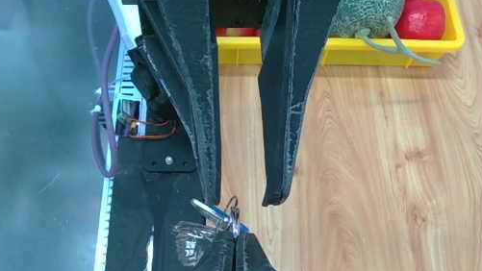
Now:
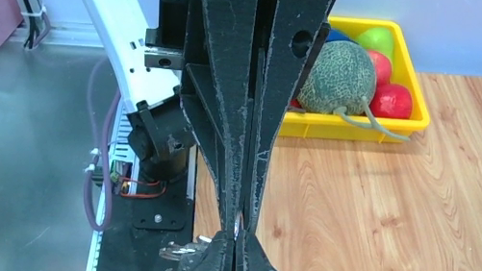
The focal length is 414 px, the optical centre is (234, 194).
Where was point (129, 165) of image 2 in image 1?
[137, 104]
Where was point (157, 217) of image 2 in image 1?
[168, 159]
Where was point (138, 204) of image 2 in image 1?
[147, 145]
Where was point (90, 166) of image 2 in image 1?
[96, 107]
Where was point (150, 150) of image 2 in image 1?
[154, 90]
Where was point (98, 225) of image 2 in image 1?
[107, 171]
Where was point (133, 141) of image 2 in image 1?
[136, 81]
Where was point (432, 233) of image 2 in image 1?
[460, 165]
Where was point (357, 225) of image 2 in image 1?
[379, 160]
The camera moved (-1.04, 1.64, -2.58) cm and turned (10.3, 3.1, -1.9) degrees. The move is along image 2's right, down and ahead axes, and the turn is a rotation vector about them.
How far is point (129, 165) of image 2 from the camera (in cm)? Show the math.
Same point in image 1: (137, 104)
Lens distortion: small
With the camera's turn undone = (137, 104) rotated by (-10.3, -3.1, 1.9) degrees = (117, 176)
Parallax in x = 117 - 129 = -12 px
Pixels from centre = 117 - 234 = -117 px
Depth = (focal length * move right - pixels from centre * move ahead) / parallax = (414 * (-1.04) - (-117) * (-2.58)) / (-12) = (-430.56 - 301.86) / (-12) = -732.42 / (-12) = 61.0 cm
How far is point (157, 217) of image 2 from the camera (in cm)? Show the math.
Same point in image 1: (168, 159)
Lens distortion: small
With the camera's turn undone = (168, 159) rotated by (-10.3, -3.1, 1.9) degrees = (145, 231)
Parallax in y = 231 - 217 = 14 px
Pixels from centre = 231 - 194 = 37 px
Depth = (focal length * move down - pixels from centre * move ahead) / parallax = (414 * 1.64 - 37 * (-2.58)) / 14 = (678.96 - (-95.46)) / 14 = 774.42 / 14 = 55.3 cm
